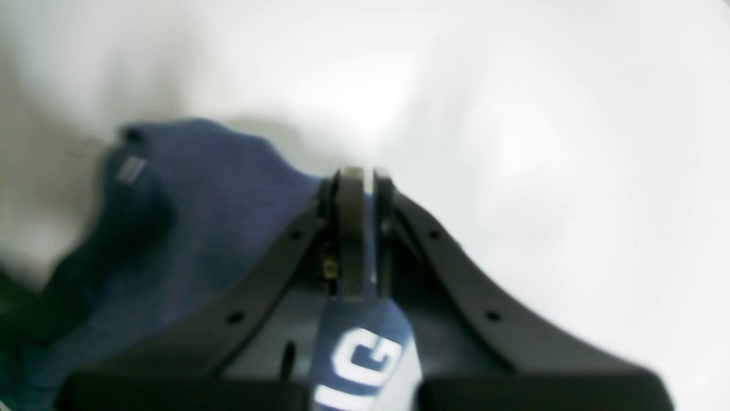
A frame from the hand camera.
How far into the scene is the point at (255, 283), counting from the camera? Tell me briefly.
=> That's 6.8 centimeters.
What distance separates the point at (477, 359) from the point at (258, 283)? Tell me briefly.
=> ~4.7 centimeters
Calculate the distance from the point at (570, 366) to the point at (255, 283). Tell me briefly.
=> approx 6.0 centimeters
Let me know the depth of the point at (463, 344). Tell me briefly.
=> Roughly 6.1 centimeters from the viewpoint.
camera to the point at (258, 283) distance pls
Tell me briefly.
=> About 6.8 centimeters from the camera.
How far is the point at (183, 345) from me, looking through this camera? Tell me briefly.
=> Depth: 5.3 centimeters.
